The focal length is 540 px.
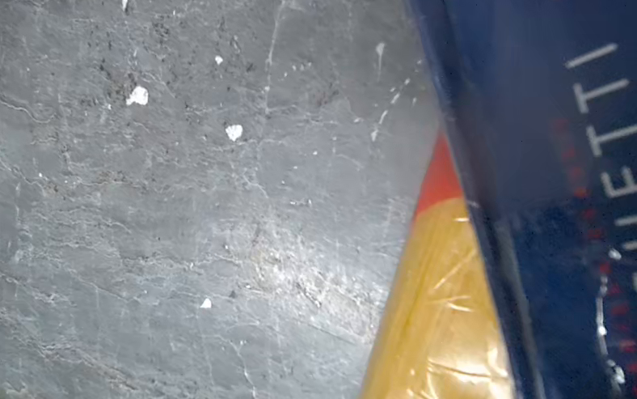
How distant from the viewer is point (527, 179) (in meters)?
0.117

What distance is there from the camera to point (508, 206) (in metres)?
0.119

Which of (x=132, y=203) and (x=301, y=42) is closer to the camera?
(x=301, y=42)

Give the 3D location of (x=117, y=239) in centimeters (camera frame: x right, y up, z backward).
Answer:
(-9.6, -1.7, -24.9)

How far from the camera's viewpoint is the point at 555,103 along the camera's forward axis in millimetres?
113

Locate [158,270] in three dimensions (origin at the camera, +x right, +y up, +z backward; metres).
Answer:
(-0.074, -0.030, -0.241)

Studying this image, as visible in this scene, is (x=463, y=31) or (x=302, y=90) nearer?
(x=463, y=31)

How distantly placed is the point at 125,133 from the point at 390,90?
123 millimetres

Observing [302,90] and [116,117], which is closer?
[302,90]

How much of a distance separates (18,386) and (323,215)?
221mm

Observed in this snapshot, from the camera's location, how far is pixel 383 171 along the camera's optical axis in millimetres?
191

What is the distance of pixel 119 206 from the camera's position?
245 millimetres

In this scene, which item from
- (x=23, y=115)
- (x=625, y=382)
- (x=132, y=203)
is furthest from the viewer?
(x=23, y=115)

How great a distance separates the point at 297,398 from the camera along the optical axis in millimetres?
220

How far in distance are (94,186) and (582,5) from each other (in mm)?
214

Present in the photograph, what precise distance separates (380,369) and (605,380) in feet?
0.258

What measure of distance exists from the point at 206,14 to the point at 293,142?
0.196 feet

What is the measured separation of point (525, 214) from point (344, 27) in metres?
0.098

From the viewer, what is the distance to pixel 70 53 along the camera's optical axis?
0.803 ft

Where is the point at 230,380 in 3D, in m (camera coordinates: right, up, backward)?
(-0.039, -0.073, -0.233)

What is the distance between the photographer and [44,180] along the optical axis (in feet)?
0.869

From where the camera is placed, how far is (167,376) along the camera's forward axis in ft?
0.816

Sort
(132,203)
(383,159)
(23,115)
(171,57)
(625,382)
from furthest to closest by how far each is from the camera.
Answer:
1. (23,115)
2. (132,203)
3. (171,57)
4. (383,159)
5. (625,382)
